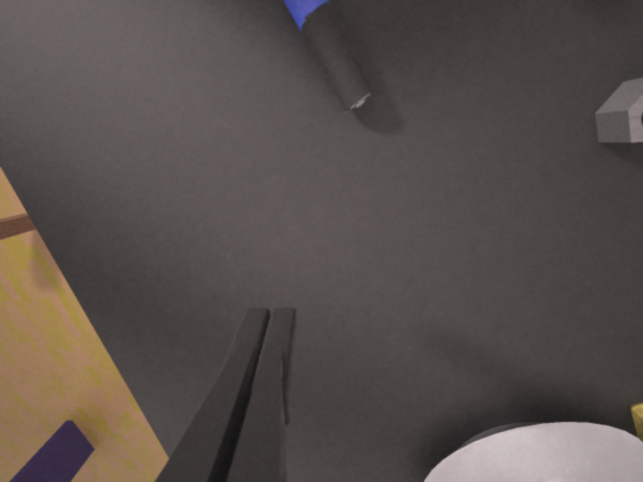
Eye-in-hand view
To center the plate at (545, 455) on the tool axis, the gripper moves 0.23 m right and 0.21 m down.
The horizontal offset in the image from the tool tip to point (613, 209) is 0.18 m right.
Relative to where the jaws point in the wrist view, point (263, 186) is 0.04 m up.
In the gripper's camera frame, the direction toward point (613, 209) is up.
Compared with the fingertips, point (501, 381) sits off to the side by 0.16 m right.
